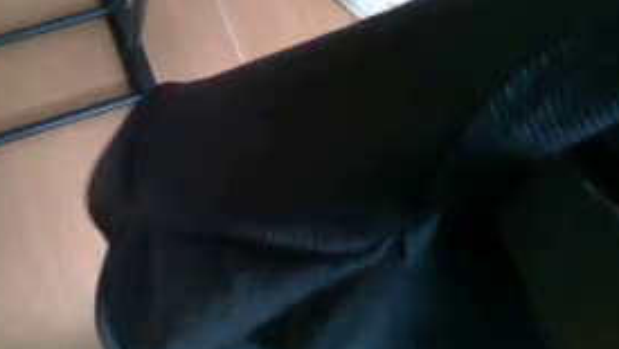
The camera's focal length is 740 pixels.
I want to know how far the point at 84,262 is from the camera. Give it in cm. 108.1 cm
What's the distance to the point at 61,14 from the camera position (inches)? 45.6 in
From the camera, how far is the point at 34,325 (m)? 1.042 m
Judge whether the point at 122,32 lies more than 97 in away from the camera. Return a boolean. False
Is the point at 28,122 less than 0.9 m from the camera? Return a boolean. False
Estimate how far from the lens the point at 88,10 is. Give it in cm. 116.4 cm
